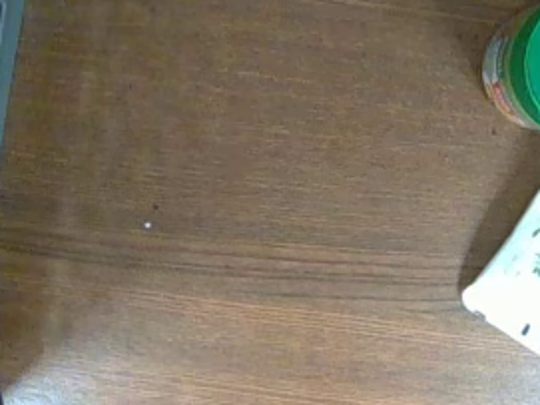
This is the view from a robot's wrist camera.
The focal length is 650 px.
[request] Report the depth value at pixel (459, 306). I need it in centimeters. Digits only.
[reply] 37.1
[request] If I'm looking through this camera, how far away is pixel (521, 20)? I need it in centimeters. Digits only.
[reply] 29.0
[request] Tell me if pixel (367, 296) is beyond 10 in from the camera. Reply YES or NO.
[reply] YES
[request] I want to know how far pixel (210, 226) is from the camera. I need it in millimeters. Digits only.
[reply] 378
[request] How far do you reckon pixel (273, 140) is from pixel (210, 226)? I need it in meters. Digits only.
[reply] 0.062
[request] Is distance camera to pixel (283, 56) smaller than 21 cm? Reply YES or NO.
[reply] NO
